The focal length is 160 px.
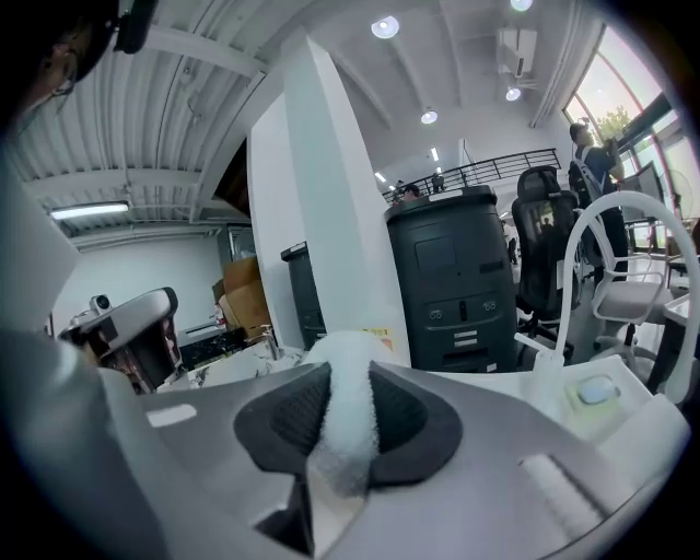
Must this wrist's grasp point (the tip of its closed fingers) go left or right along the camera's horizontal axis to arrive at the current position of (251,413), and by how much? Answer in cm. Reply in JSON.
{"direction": "left", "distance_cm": 3.2}

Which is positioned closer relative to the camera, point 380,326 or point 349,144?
point 380,326

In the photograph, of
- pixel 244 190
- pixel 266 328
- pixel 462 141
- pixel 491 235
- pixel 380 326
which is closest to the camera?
pixel 380 326

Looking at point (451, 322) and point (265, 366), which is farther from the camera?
point (265, 366)

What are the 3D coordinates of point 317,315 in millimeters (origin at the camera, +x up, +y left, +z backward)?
(-232, 207, -1062)

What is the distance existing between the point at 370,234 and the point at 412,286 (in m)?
0.326

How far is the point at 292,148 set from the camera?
53.1cm

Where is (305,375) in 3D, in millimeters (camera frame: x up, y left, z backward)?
(-55, 25, -86)

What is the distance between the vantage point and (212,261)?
3.030 m

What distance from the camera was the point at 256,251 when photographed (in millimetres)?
1256

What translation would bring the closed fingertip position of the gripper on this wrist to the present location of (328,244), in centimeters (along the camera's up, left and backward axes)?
(16.6, 5.8, -40.5)

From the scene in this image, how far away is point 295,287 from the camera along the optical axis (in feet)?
3.762

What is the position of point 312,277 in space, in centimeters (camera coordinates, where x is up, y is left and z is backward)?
(1.9, 23.6, -104.1)

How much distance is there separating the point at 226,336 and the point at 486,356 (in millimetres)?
1606

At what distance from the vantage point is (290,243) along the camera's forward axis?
4.624 feet

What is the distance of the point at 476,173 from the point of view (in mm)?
4067

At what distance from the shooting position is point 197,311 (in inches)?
103.89

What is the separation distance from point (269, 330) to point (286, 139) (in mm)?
1978

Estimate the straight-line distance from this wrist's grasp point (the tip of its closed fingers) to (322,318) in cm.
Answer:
97.5

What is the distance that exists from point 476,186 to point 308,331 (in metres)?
1.233

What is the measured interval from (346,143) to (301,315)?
3.434 ft

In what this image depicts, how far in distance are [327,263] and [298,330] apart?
3.292 feet

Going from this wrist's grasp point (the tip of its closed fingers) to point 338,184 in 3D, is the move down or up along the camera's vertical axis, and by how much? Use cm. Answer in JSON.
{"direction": "up", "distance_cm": 34.1}

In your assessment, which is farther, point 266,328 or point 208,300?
point 208,300

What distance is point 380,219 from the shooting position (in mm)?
598

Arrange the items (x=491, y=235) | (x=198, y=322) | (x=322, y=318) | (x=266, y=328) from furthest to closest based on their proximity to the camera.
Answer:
(x=198, y=322) → (x=322, y=318) → (x=266, y=328) → (x=491, y=235)

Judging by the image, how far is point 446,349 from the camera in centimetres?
63.9
